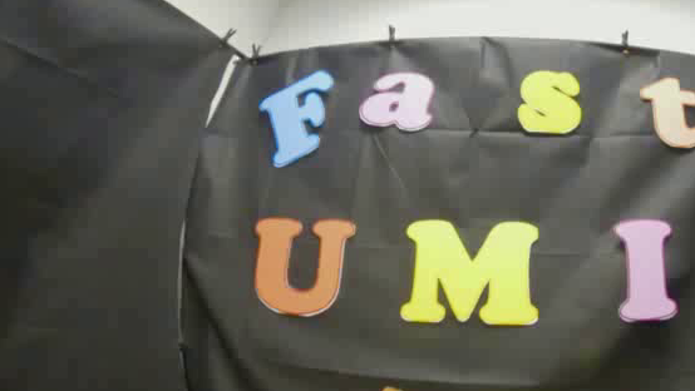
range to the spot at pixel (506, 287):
0.930 meters
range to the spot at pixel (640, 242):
0.827 meters
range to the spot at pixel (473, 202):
1.068 meters
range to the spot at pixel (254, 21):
2.790 meters
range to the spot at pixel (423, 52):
1.395 meters
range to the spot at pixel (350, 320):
1.068 meters
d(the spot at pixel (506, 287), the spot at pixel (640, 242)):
0.377 meters
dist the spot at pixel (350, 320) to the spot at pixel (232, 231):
0.573 meters
